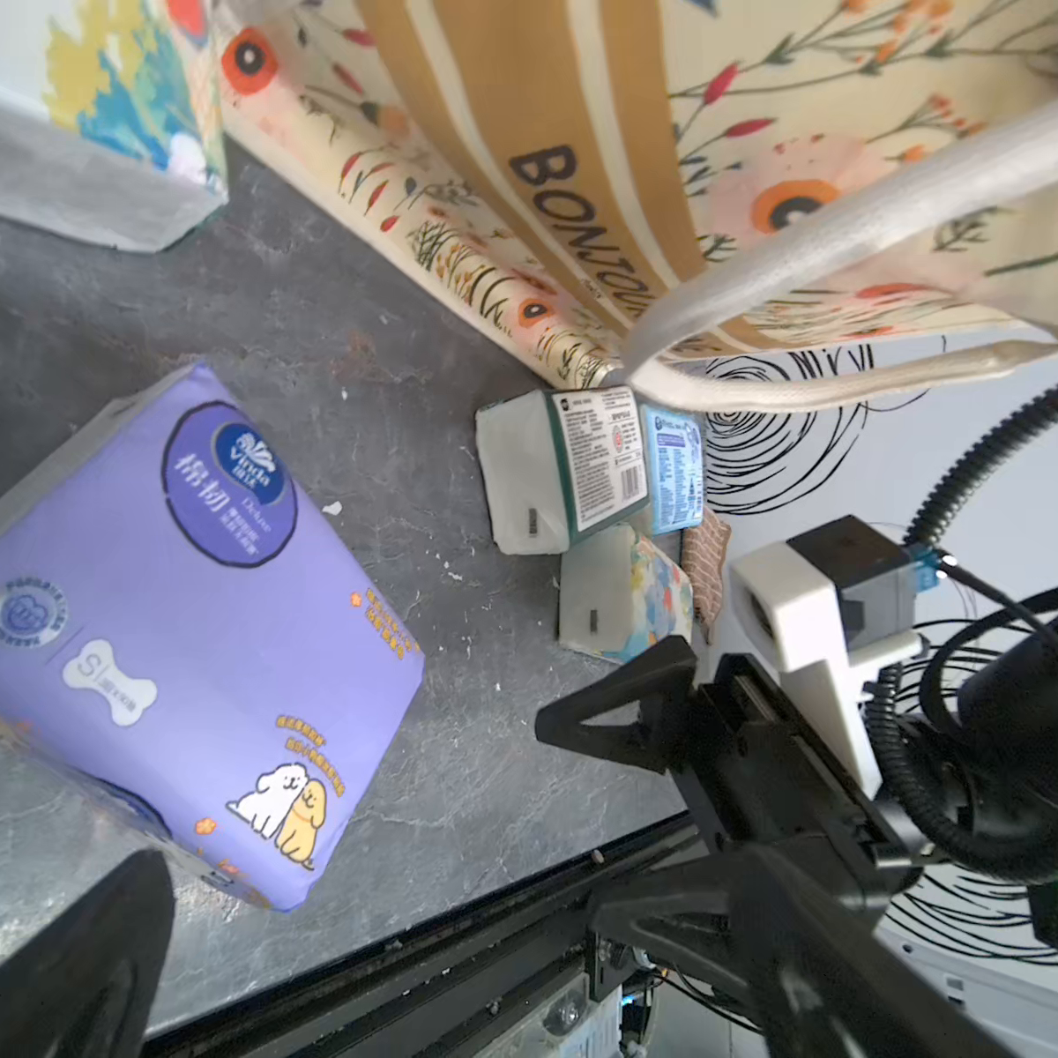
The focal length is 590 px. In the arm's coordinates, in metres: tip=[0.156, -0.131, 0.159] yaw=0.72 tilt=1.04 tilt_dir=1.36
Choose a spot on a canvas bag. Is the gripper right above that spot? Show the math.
Canvas bag: pixel (712, 166)
Where the gripper would land: (156, 763)
Gap right in the picture ≈ 0.133 m
Gap up in the picture ≈ 0.179 m
Picture right, in the arm's axes = (cos(yaw), sin(yaw)) = (cos(0.72), sin(0.72)) = (0.752, 0.659)
Picture up, in the arm's axes = (-sin(yaw), cos(yaw)) = (-0.659, 0.752)
Move = gap right × picture right + gap up × picture up = 0.133 × (0.752, 0.659) + 0.179 × (-0.659, 0.752) = (-0.018, 0.222) m
Target = tip + move = (0.156, -0.131) + (-0.018, 0.222) = (0.138, 0.091) m
Distance to move = √((-0.018)² + 0.222²) = 0.223 m
Lined up (within 0.02 m)? 0.223 ≥ 0.02, so no
